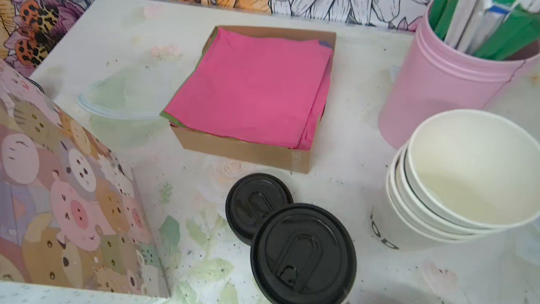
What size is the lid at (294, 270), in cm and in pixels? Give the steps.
True size ≈ 8.6 cm
Endpoints: (270, 300), (338, 220)
Size in pixels = √((338 − 270)² + (300 − 220)²) = 105 px
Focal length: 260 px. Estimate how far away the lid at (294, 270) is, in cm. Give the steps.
Depth = focal length × true size / size in pixels = 260 × 8.6 / 105 = 21.3 cm
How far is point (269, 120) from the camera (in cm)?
38.1
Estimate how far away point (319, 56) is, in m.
0.405
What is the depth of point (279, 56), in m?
0.420
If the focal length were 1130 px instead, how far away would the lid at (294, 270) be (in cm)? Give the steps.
Depth = focal length × true size / size in pixels = 1130 × 8.6 / 105 = 92.6 cm
